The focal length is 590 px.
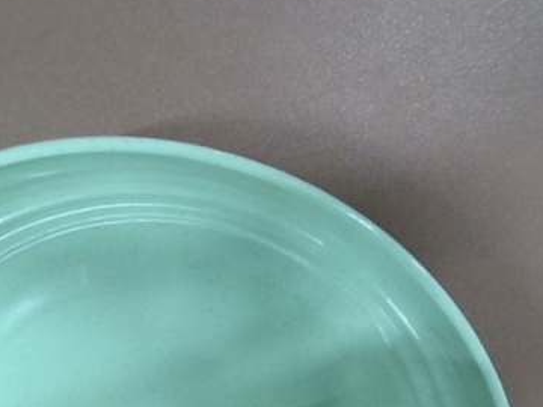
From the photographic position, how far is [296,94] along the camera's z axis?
0.156 meters

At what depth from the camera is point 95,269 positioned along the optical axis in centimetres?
16.1

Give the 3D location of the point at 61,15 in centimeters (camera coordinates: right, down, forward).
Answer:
(-5.3, -4.7, 16.0)

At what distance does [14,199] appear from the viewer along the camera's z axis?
0.493ft

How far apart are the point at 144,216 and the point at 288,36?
0.192ft

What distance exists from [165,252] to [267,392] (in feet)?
0.158

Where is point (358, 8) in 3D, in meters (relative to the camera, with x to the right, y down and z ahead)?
(0.022, -0.049, 0.152)

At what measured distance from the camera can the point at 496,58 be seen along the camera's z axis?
15.0cm

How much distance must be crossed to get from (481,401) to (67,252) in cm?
11.4

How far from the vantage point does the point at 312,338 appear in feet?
0.511

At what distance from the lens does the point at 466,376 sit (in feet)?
0.440

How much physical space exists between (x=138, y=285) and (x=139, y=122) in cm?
4.3

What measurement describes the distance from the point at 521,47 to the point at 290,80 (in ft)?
0.197

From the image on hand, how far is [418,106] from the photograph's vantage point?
0.153m

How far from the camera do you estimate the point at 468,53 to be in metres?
0.150

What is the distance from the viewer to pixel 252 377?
161 mm

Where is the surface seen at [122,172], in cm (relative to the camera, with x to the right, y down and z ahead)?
(-3.4, -0.7, 14.2)

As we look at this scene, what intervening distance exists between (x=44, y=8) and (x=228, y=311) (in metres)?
0.090
